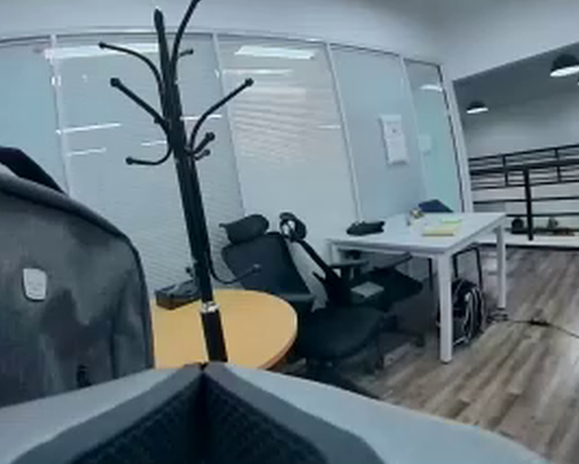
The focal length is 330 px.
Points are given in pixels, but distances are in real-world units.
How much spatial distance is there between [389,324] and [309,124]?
157.3 centimetres

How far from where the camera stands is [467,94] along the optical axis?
5.37 m

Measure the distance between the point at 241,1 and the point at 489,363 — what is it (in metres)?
2.95

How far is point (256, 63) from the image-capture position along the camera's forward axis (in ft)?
7.24

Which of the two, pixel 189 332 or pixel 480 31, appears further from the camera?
pixel 480 31

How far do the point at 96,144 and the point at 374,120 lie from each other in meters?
2.33

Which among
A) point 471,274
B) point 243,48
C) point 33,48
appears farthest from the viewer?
point 471,274

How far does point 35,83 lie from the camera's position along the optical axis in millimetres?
1374

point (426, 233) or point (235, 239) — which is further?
point (426, 233)

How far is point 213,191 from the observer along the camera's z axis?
6.674ft

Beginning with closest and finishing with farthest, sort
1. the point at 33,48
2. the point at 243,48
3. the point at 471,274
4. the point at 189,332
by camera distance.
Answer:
the point at 189,332, the point at 33,48, the point at 243,48, the point at 471,274

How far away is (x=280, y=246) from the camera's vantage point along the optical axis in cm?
211.4

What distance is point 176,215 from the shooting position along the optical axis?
190.0 cm

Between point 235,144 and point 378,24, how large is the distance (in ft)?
7.08

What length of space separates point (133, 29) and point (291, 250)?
1.78m

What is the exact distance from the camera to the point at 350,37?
109.06 inches

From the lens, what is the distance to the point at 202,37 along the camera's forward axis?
1.96 meters

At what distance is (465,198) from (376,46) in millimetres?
2040

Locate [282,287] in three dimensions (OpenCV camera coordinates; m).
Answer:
(-0.032, 0.327, 1.960)

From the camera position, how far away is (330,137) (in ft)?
8.55

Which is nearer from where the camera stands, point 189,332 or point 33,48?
point 189,332

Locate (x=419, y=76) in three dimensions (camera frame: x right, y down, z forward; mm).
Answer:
(1478, -1639, 3405)

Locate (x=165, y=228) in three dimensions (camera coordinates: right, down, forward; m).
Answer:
(-0.731, -0.014, 1.862)
